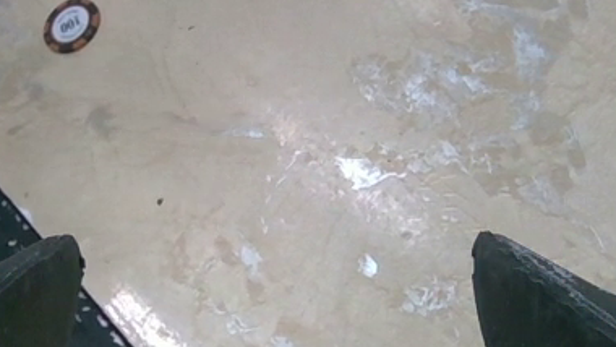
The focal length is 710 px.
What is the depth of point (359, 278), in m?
0.329
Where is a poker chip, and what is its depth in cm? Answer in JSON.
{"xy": [75, 18], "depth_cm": 44.8}
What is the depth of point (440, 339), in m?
0.308
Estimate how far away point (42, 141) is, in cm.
42.0
